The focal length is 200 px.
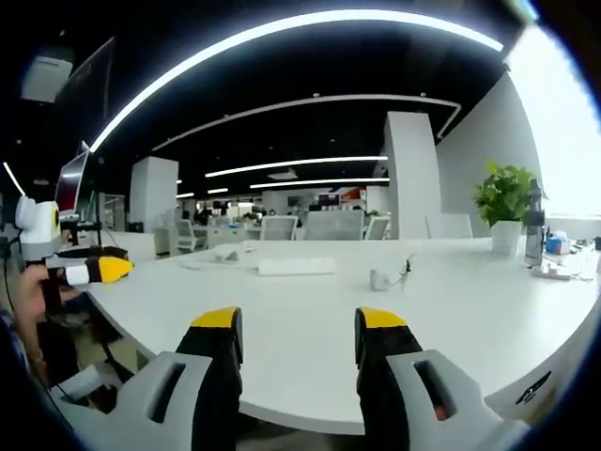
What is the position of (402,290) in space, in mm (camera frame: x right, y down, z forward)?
(214, 138, 357)

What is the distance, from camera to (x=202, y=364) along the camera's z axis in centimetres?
5.5

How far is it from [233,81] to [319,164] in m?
2.761

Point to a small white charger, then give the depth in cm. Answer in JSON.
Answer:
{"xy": [380, 279], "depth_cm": 37.6}

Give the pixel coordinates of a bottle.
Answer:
(535, 226)

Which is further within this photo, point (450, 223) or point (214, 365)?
point (450, 223)

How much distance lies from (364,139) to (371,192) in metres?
1.265

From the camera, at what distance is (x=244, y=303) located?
336 mm

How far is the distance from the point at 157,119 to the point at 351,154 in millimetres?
4121

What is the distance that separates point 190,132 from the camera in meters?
3.143

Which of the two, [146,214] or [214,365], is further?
[146,214]

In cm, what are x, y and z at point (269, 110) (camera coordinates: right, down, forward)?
(-48.9, -192.1, 293.0)

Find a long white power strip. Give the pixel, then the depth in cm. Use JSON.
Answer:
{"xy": [298, 268], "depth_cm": 54.1}

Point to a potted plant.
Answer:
[507, 202]

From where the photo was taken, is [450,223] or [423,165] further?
[423,165]

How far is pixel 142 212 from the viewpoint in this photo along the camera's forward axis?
3.491 metres

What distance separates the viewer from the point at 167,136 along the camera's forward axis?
3177mm

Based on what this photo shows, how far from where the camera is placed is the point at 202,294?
0.360m

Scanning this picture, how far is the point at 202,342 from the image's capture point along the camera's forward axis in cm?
6.9

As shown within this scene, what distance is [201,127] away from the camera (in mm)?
3065

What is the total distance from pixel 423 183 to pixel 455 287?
275.7 cm

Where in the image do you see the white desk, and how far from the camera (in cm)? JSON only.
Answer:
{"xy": [450, 318], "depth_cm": 20.8}
